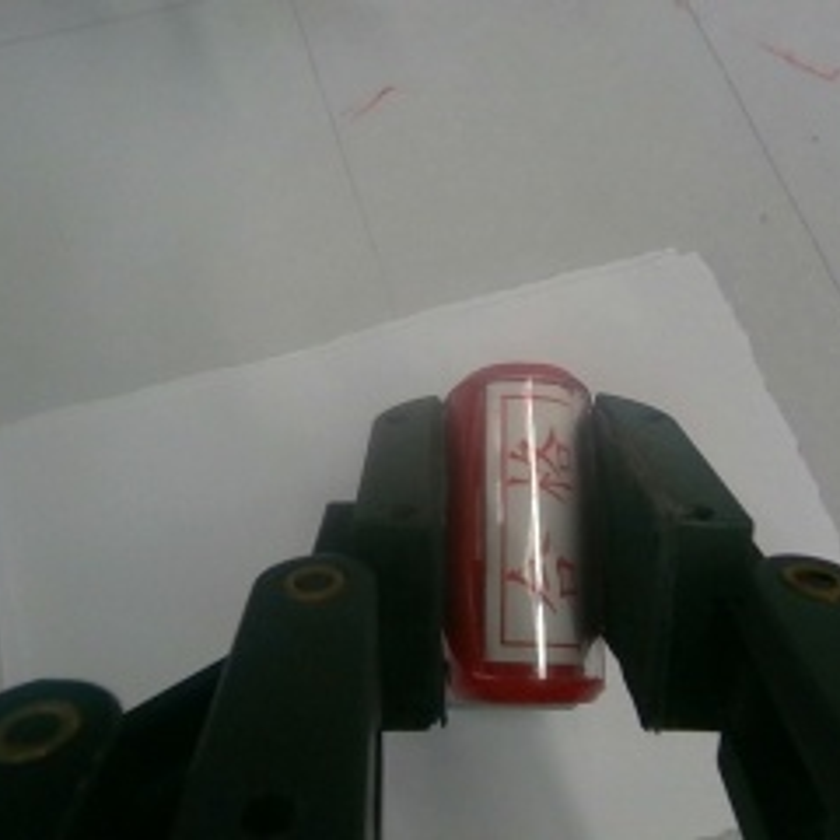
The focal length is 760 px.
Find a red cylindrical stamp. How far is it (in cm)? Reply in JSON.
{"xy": [519, 638], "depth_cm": 8.3}
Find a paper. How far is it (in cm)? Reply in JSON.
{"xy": [159, 488], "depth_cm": 14.1}
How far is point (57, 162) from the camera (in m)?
0.164
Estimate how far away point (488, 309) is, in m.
0.155
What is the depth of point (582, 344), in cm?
15.3
